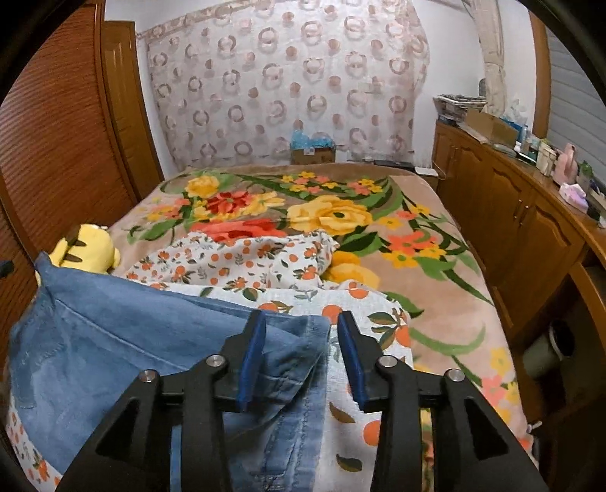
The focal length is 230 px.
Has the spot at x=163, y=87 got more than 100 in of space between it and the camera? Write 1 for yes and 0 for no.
0
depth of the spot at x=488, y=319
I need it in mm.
about 409 mm
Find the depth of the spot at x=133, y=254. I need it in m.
about 0.647 m
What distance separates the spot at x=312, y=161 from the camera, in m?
about 1.672 m
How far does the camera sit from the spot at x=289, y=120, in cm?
about 171.8 cm
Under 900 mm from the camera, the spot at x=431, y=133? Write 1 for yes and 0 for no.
0
